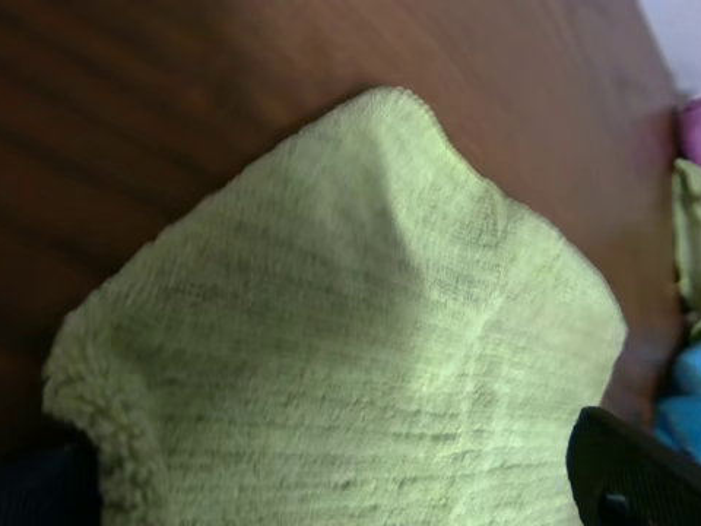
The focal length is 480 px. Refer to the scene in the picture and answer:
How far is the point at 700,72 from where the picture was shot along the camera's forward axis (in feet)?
1.65

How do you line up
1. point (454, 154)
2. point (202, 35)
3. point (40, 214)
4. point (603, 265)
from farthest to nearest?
point (603, 265) > point (454, 154) > point (202, 35) > point (40, 214)

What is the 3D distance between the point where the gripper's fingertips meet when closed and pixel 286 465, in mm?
34

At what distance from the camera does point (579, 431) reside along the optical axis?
0.09 metres

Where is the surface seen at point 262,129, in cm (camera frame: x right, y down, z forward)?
(-2.3, -3.5, 12.6)

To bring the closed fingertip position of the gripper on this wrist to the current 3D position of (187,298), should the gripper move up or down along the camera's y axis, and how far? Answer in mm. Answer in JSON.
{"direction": "up", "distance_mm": 26}

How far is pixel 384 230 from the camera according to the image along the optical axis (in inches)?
5.78

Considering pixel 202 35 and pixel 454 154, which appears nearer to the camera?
pixel 202 35

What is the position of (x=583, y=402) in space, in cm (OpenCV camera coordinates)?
(12.7, 7.6, 25.8)

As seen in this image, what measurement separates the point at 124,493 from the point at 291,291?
5.7 cm

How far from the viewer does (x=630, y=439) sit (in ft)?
0.25

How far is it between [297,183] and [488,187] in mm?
98

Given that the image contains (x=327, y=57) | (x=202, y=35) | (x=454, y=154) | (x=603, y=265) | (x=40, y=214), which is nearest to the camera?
(x=40, y=214)

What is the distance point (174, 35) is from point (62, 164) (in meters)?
0.04

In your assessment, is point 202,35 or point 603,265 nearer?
point 202,35

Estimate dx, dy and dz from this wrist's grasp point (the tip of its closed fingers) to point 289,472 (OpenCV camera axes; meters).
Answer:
(-0.014, 0.020, 0.026)

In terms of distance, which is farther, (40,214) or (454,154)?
(454,154)

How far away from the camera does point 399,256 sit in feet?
0.49

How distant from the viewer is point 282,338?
121 mm

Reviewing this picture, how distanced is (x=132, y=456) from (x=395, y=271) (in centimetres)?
8.8

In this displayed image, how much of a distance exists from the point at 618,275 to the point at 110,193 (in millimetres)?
343

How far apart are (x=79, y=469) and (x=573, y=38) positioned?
331 millimetres

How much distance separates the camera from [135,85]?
10.2 centimetres

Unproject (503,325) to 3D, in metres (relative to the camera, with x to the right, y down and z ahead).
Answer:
(0.064, 0.026, 0.198)

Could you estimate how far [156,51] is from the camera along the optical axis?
106mm

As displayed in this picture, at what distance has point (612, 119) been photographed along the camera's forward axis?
1.131 feet

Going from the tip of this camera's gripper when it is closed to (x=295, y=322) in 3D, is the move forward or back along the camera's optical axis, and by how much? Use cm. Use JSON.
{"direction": "forward", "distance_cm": 2.9}
